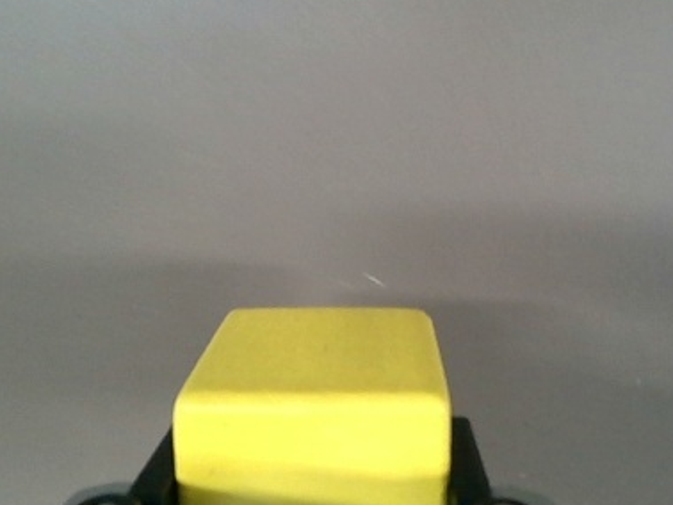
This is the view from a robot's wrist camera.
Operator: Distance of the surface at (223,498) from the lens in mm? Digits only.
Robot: 127
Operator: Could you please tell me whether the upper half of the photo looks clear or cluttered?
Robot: The upper half of the photo looks clear.
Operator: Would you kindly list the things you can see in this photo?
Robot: I can see a yellow block with rounded edges, black gripper parts on either side of it, and a plain grey surface.
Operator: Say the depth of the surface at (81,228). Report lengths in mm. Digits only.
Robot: 256
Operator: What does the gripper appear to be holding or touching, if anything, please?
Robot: A yellow block
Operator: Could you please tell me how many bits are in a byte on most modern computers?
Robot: Eight bits
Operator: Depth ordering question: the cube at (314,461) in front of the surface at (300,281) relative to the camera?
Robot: Yes.
